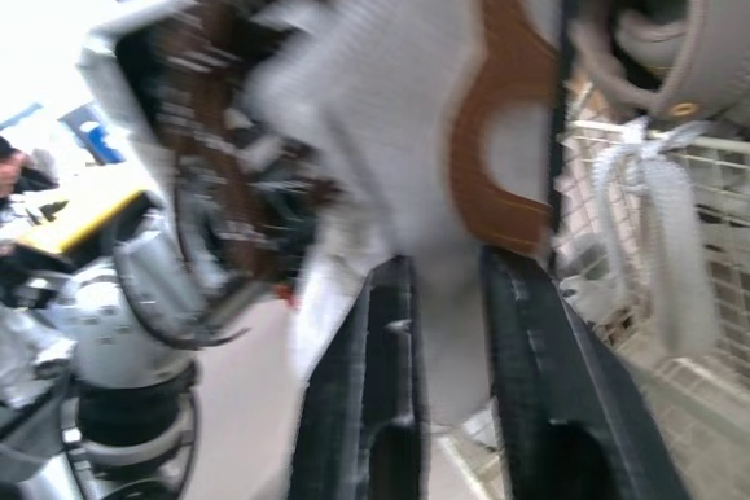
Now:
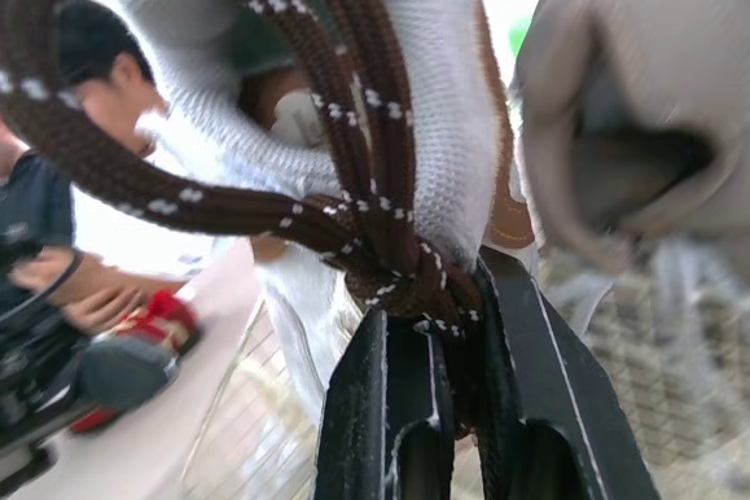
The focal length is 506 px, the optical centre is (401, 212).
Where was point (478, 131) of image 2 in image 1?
moved
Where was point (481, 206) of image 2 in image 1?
moved
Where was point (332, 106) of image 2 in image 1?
moved
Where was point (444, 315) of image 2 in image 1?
moved
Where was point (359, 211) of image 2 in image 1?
moved
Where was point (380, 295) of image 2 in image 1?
moved
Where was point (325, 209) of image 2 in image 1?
moved
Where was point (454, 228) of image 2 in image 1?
moved
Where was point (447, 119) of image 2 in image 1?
moved
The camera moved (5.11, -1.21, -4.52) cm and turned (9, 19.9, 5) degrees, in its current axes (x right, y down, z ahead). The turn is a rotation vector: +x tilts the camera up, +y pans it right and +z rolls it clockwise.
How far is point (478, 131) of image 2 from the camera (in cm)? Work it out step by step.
In image 1: it moved, so can't triangulate
Depth by eye ≈ 7.3 cm
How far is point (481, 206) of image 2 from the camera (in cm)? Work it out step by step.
In image 1: it moved, so can't triangulate
Depth by eye ≈ 7.7 cm
